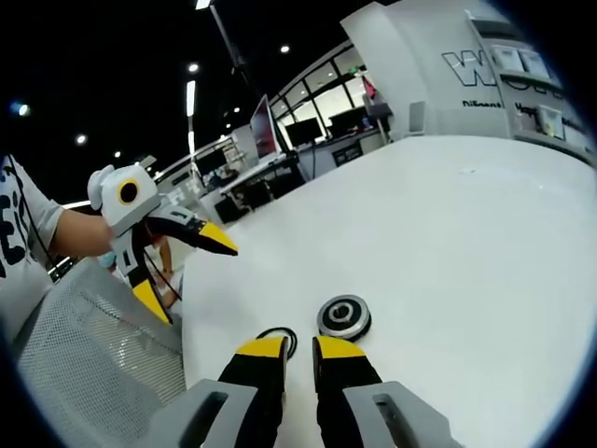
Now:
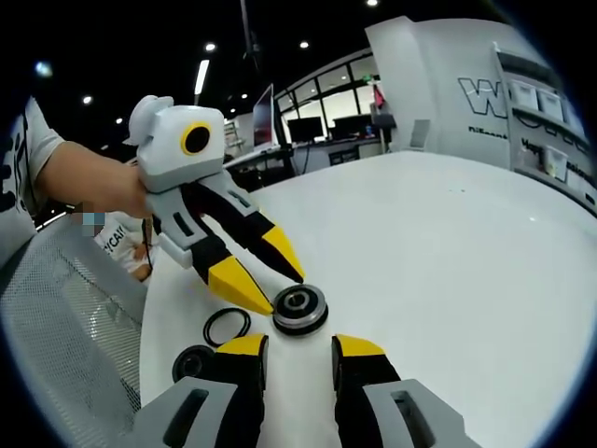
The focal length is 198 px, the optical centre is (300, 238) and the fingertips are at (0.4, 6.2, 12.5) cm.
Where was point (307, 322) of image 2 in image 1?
[353, 332]
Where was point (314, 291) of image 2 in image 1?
[357, 301]
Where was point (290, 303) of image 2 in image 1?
[335, 316]
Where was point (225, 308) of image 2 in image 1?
[269, 328]
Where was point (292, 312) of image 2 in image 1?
[338, 324]
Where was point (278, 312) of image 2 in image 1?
[324, 325]
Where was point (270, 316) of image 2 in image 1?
[317, 330]
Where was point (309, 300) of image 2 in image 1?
[353, 310]
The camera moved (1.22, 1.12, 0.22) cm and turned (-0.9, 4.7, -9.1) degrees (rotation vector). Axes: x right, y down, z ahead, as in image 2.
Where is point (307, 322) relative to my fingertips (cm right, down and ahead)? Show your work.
Same point in image 1: (353, 332)
Lens distortion: too large to triangulate
Estimated depth ~ 12.5 cm
Right of the camera ~ 0.5 cm
Down from the camera ~ 5.7 cm
From the fingertips = (right, down, depth) - fingertips = (0.5, 5.7, 12.5) - (0.4, 6.2, 12.5) = (0.1, -0.5, 0.0) cm
If I closed now, would that point be between the fingertips? yes
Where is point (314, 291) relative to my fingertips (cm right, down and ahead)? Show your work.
Same point in image 1: (357, 301)
Lens distortion: too large to triangulate
Estimated depth ~ 14.4 cm
Right of the camera ~ 1.1 cm
Down from the camera ~ 4.0 cm
From the fingertips = (right, down, depth) - fingertips = (1.1, 4.0, 14.4) - (0.4, 6.2, 12.5) = (0.7, -2.2, 1.9) cm
If I closed now, would that point be between the fingertips? no
